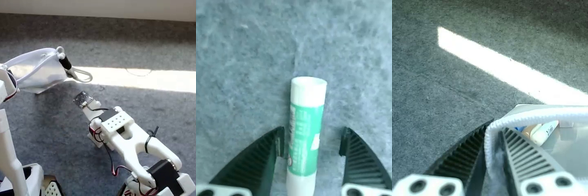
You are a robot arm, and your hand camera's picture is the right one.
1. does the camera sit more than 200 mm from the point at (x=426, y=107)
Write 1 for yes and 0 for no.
1
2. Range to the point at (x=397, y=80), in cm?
31.2 cm
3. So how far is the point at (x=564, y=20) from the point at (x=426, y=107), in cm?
29.9 cm
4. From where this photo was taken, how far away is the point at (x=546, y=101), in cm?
30.3 cm
